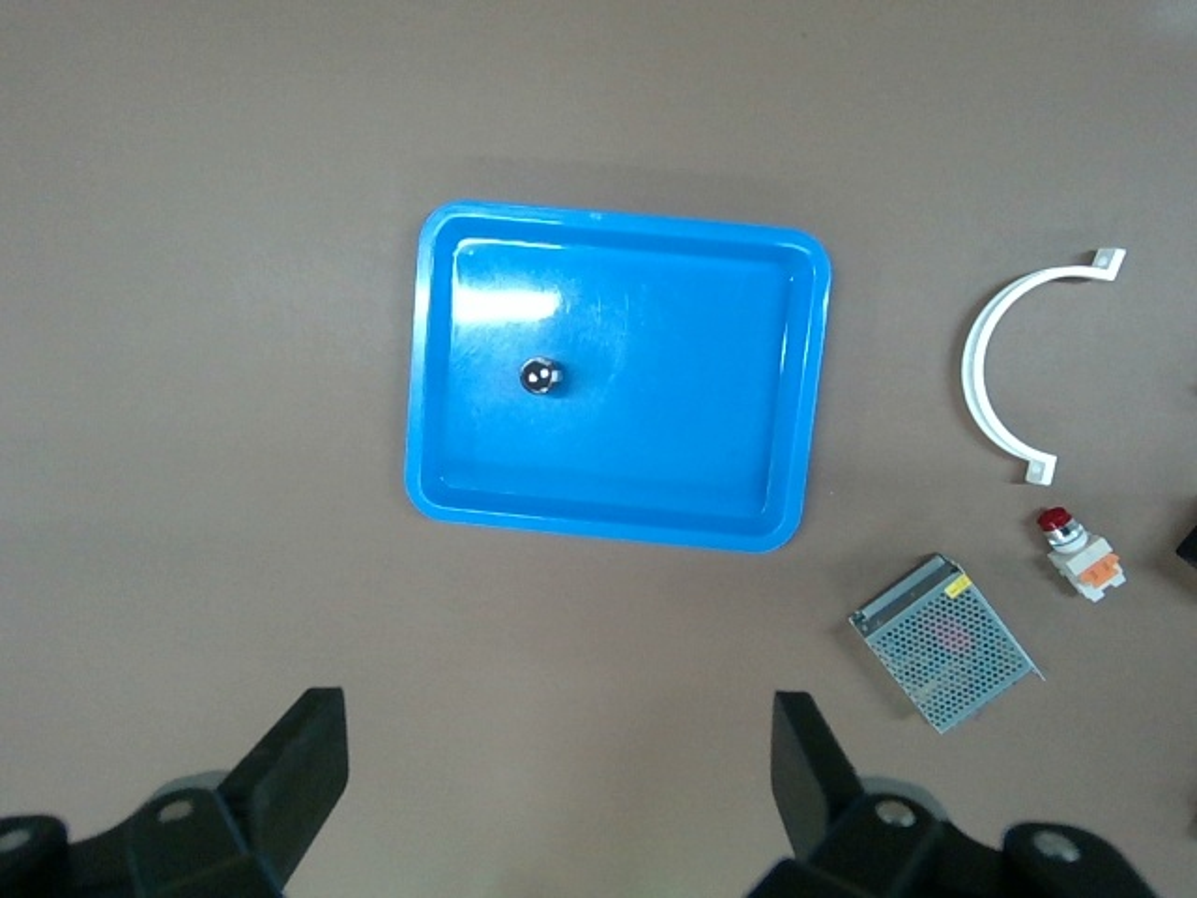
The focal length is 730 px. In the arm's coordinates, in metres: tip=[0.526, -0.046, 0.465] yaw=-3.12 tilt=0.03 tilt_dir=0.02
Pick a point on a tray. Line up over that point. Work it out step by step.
Tray: at (618, 526)
Spot straight below the gripper: (610, 480)
Gap right in the picture ~ 0.005 m
Gap up in the picture ~ -0.036 m
Picture right, in the arm's axes = (cos(yaw), sin(yaw)) = (cos(-3.12), sin(-3.12)) = (-1.000, -0.022)
Picture up, in the arm's axes = (-sin(yaw), cos(yaw)) = (0.022, -1.000)
Move = gap right * picture right + gap up * picture up = 0.005 * (-1.000, -0.022) + (-0.036) * (0.022, -1.000) = (-0.006, 0.036) m
Target = tip + move = (0.526, -0.046) + (-0.006, 0.036) = (0.520, -0.010) m
Length of the move = sqrt((-0.006)**2 + 0.036**2) = 0.036 m
Lined up before the move (within 0.02 m)? 0.036 >= 0.02, so no
